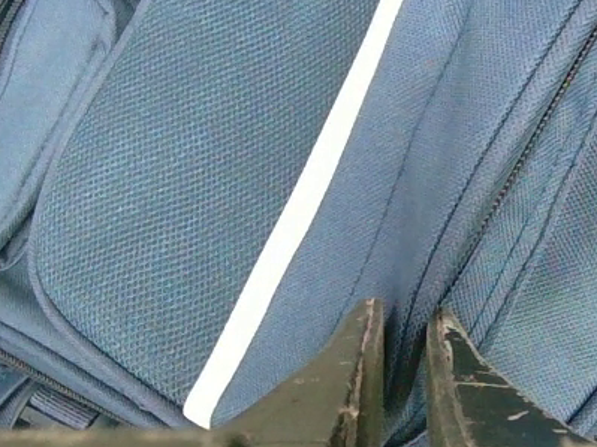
<question>How far is the spot at pixel <115, 410> from the spot at pixel <29, 381>? Answer in meters. No need to be exact.</question>
<answer>They're about 0.04 metres apart.</answer>
<question>What depth does the camera see the spot at pixel <246, 361> at? Answer in meters. No need to be exact.</question>
<answer>0.19 metres.</answer>
<question>Please tell me the depth of the spot at pixel <319, 432> as seen from the camera. Answer in meters. No need to be exact.</question>
<answer>I'd say 0.08 metres.</answer>
<question>Please report the distance between the lens and the spot at pixel <543, 232>. Answer in meters. No need to be exact.</question>
<answer>Approximately 0.14 metres.</answer>
<question>how far away is the spot at pixel <543, 232> from the spot at pixel <246, 361>
Answer in meters. No need to be exact.</question>
<answer>Around 0.09 metres, point to point.</answer>
<question>please estimate depth for the spot at pixel <29, 381>
Answer in meters. No need to be exact.</question>
<answer>0.24 metres, roughly.</answer>
<question>is the spot at pixel <391, 386> nearer to camera compared to the spot at pixel <115, 410>
Yes or no?</question>
<answer>Yes</answer>
